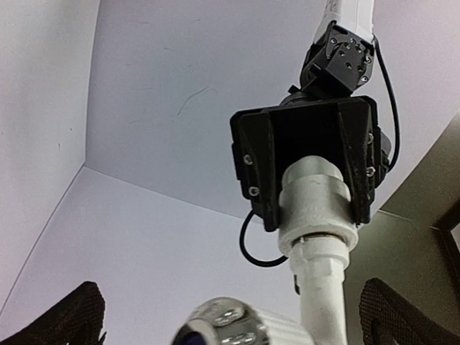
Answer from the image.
<question>Tell me how much farther the gripper must advance to line up with the small white plastic tap at x=322, y=288. [cm] Round it.</question>
<answer>Around 1 cm to go.</answer>
<question>L/R offset to the small white plastic tap at x=322, y=288 from the tips, in cm? Round it.</question>
<answer>About 3 cm to the right, I think.</answer>
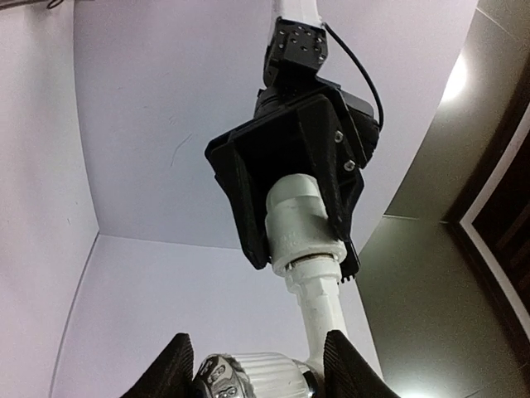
<question>Tell me how much farther the gripper must advance to line up with the short white cylindrical plastic fitting at x=300, y=217. [cm] Round it.</question>
<answer>Around 5 cm to go.</answer>
